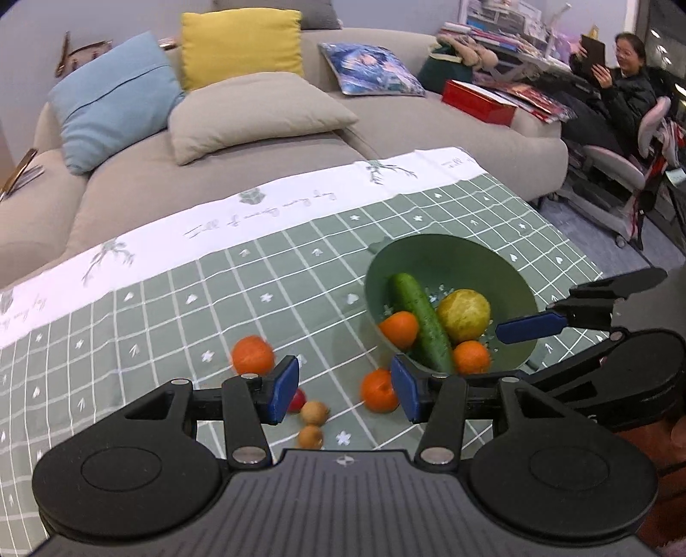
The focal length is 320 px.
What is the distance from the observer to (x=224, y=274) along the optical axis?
42.8 cm

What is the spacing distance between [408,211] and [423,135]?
39.5 centimetres

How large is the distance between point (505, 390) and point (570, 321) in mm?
131

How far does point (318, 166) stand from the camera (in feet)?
2.123

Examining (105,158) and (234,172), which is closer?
(234,172)

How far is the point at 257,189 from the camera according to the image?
0.578 m

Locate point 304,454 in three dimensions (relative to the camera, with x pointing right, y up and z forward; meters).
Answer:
(-0.009, -0.036, 0.061)

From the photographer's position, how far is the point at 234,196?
22.26 inches

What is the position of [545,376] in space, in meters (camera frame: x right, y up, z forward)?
(0.092, -0.042, 0.122)

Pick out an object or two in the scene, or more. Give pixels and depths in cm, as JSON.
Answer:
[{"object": "tablecloth", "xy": [300, 265], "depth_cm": 44.6}]

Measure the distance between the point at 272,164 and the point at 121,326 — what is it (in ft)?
1.478

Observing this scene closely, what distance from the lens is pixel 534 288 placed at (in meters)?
0.438

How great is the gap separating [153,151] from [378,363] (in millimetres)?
796

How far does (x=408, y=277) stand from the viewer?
0.368m

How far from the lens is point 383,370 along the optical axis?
30.8cm

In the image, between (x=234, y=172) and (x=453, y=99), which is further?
(x=453, y=99)

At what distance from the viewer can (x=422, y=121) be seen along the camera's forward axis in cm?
86.7

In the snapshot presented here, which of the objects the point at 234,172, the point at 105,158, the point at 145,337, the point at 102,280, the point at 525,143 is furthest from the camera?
the point at 525,143
